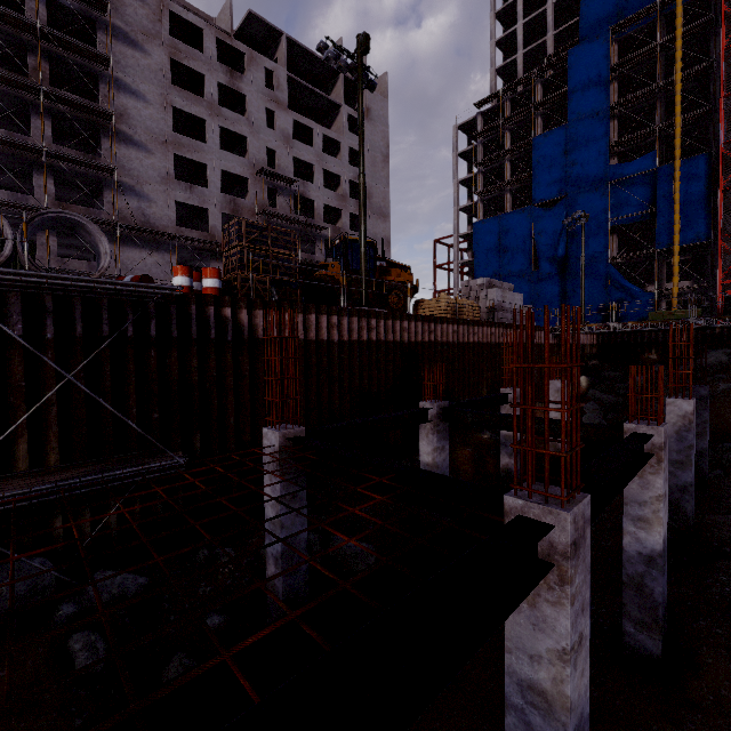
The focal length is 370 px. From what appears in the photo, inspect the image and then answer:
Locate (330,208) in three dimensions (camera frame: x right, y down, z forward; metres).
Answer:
(-4.31, -19.43, 45.22)

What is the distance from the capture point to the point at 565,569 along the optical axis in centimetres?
327

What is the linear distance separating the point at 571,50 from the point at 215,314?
175 feet

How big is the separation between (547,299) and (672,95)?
22343 mm

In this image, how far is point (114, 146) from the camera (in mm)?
27078

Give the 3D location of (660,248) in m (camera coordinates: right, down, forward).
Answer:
(29.06, -11.52, 35.97)

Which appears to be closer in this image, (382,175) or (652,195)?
(652,195)

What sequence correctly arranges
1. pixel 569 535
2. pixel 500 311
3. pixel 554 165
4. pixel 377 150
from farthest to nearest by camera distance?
pixel 377 150
pixel 554 165
pixel 500 311
pixel 569 535

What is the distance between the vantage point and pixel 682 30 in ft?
113

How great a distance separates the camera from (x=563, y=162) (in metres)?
42.0

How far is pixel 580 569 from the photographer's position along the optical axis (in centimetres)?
346

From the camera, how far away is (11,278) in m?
6.38

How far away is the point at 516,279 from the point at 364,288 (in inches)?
1467

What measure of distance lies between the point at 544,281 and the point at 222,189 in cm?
3832

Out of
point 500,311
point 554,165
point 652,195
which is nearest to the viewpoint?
point 500,311

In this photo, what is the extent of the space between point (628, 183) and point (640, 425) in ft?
142

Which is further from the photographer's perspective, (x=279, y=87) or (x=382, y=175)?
(x=382, y=175)

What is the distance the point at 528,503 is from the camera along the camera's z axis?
3490mm

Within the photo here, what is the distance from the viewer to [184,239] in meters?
31.5

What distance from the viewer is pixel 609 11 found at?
41.7 metres

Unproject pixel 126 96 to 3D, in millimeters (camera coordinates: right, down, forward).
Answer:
(-18996, -21354, 29016)

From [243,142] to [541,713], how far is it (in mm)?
45341
